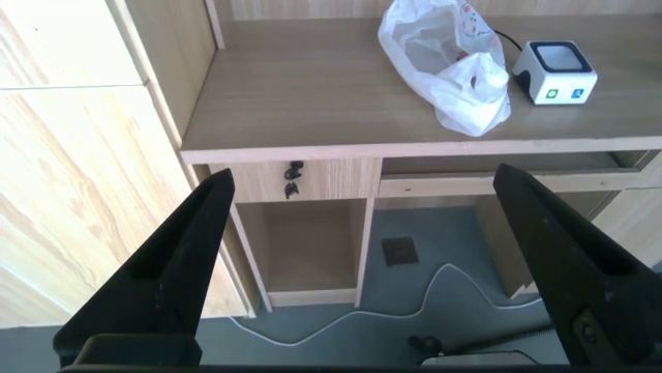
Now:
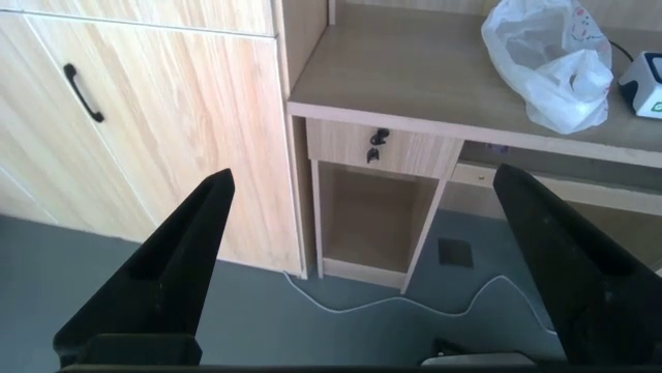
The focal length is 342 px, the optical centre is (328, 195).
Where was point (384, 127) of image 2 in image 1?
[296, 160]
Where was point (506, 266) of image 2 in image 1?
[450, 253]
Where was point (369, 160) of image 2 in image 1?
[288, 195]
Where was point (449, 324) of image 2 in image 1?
[407, 327]
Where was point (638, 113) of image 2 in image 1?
[536, 102]
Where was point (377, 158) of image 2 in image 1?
[296, 191]
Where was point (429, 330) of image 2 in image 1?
[390, 337]
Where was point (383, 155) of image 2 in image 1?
[302, 187]
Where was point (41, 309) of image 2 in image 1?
out of view
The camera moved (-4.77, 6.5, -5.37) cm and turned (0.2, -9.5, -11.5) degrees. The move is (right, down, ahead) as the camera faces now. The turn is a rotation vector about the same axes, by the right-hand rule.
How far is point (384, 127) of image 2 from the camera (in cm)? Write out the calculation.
Same point in image 1: (296, 160)
Lens distortion: small
Without the rotation = (296, 160) rotated by (-0.2, 9.5, 11.5) degrees = (360, 161)
Parallax in y = 161 − 127 = 34 px
Pixels from centre = 161 − 195 = -34 px
Depth = (focal length × move down − pixels from centre × move ahead) / parallax = (342 × 6.5 − (-34) × (-5.37)) / 34 = (2223 − 182.58) / 34 = 2040.42 / 34 = 60.0 cm
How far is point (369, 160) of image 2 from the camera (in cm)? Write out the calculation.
Same point in image 1: (288, 195)
Lens distortion: small
Without the rotation = (288, 195) rotated by (-0.2, 9.5, 11.5) degrees = (345, 194)
Parallax in y = 194 − 160 = 34 px
Pixels from centre = 194 − 195 = -1 px
Depth = (focal length × move down − pixels from centre × move ahead) / parallax = (342 × 6.5 − (-1) × (-5.37)) / 34 = (2223 − 5.37) / 34 = 2217.63 / 34 = 65.2 cm
